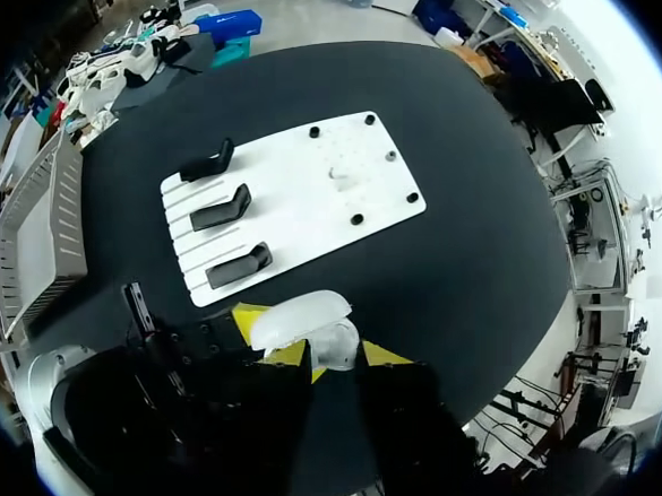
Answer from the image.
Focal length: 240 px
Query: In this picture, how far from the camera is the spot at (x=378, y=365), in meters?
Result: About 0.087 m
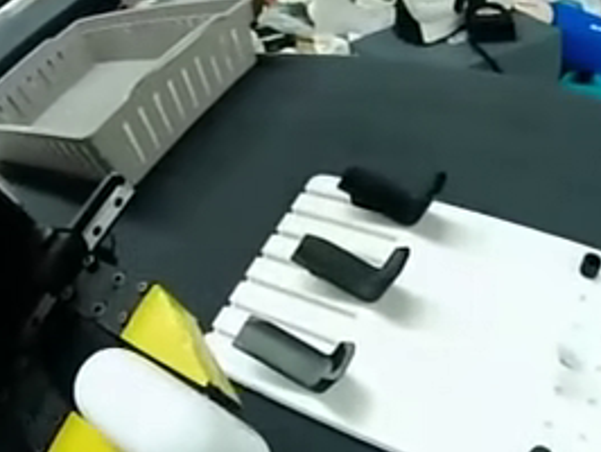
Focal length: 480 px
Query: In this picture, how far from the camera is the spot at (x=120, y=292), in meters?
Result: About 0.145 m
